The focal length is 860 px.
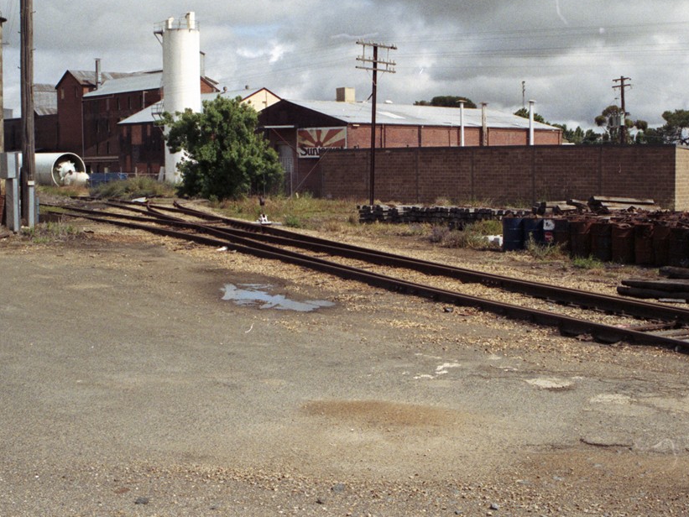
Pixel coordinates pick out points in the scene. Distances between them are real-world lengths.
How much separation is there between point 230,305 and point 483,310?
12.1ft

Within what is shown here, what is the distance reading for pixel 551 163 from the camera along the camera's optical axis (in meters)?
35.2

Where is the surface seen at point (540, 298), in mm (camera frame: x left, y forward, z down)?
(-3022, 13085, 615)

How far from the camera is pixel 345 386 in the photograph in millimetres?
7983

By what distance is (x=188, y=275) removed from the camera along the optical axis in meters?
16.0

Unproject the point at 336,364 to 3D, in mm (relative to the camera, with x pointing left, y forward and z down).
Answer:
(71, 8905, 1088)

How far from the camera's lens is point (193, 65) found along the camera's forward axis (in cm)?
5693

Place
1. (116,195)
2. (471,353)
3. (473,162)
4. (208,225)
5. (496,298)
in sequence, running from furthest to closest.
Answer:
(116,195) > (473,162) > (208,225) > (496,298) > (471,353)

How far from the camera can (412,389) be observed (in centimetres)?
785

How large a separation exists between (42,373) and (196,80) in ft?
167

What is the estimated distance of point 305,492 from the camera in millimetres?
5378

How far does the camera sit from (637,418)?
6.78 m

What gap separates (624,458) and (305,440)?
2.28 meters

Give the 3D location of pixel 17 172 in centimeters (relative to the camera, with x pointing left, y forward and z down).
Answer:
(881, 2408, -234)

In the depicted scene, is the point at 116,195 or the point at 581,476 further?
the point at 116,195

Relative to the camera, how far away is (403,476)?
563 centimetres

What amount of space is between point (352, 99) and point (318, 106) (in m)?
14.0

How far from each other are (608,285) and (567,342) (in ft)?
16.4

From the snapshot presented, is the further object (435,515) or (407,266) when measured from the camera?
(407,266)

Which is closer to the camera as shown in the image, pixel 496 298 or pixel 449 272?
pixel 496 298

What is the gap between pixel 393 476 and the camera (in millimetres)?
5638

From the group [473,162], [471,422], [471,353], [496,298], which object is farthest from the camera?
[473,162]

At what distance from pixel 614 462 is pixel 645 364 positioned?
3.23m
